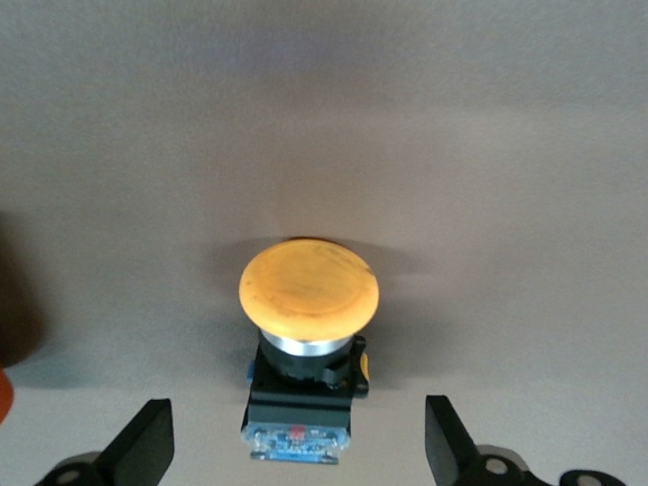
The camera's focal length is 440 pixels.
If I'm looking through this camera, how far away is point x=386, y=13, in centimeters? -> 10.1 centimeters
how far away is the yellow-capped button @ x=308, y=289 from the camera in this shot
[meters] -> 0.117 meters
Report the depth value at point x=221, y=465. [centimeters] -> 20.8 centimeters
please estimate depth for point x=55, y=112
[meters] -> 0.115 meters
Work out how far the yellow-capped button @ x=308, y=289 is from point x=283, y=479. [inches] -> 5.7 inches
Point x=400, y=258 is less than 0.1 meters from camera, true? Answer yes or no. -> no
